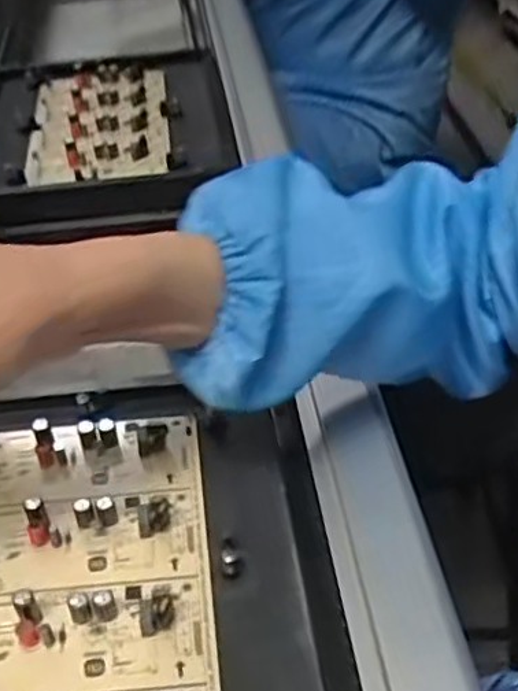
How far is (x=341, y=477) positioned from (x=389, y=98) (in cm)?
89.0

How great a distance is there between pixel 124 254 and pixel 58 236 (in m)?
0.495

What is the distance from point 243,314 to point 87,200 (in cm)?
45.6

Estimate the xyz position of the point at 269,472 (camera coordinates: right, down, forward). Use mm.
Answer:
(5, 68, 414)

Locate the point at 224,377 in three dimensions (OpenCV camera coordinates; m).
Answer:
(-0.016, 0.015, 0.346)

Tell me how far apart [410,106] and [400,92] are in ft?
0.094

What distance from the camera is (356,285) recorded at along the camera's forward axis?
13.64 inches

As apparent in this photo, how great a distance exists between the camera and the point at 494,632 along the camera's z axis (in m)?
1.011

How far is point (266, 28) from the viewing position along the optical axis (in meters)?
1.262

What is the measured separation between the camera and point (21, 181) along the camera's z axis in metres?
0.682

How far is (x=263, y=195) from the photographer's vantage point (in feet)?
1.131

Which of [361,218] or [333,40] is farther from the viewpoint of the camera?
[333,40]

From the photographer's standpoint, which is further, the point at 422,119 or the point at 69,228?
the point at 422,119

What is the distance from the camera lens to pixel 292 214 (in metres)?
0.352

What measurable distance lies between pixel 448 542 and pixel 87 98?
32.40 inches

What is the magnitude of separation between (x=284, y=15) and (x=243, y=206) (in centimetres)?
98.0

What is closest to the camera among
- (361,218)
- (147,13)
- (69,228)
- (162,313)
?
(162,313)

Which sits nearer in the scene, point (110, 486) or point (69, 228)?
point (110, 486)

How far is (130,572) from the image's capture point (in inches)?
14.34

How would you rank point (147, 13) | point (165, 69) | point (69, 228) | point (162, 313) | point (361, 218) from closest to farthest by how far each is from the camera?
point (162, 313), point (361, 218), point (69, 228), point (165, 69), point (147, 13)

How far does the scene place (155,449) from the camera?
17.07 inches

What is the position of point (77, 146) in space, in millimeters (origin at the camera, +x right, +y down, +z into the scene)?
(-164, -175, 731)

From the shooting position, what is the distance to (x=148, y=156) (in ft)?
2.308
